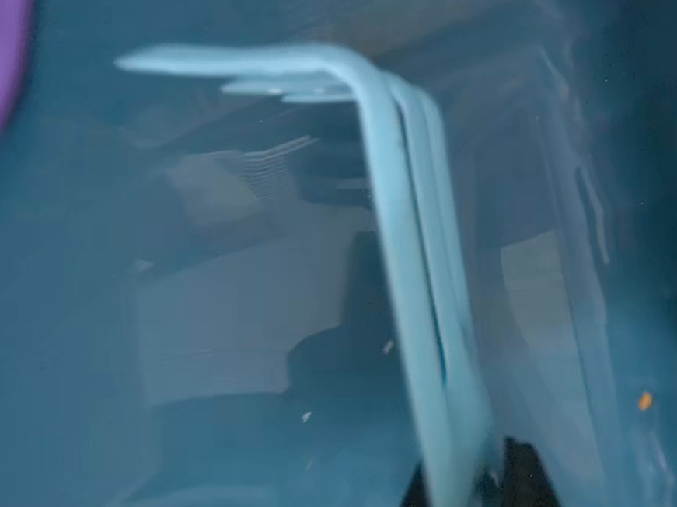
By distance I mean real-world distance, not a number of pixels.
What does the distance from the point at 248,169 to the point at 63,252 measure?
45mm

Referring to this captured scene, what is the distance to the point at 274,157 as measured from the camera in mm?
137

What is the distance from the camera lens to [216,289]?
141 mm

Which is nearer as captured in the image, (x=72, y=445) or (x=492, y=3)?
(x=492, y=3)

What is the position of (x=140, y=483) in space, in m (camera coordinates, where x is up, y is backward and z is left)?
(-0.049, -0.146, 0.043)

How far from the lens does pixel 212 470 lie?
14.4 cm

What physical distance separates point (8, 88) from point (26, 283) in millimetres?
42

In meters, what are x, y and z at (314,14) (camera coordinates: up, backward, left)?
(0.057, -0.133, 0.006)

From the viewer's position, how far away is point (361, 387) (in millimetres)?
138

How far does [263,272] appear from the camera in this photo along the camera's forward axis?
0.457 feet

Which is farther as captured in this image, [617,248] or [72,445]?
[72,445]

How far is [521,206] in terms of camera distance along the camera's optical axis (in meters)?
0.130

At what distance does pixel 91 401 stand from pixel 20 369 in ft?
0.055

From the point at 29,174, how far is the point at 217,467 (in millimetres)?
78

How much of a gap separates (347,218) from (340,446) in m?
0.052

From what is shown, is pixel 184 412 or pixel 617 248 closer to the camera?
pixel 617 248

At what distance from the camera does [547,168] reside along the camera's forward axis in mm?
127

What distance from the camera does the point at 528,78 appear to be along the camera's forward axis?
126 mm

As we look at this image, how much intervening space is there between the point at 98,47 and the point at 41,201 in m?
0.036

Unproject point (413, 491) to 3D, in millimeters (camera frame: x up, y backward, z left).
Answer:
(-34, -84, -12)

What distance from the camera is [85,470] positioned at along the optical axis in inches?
5.77
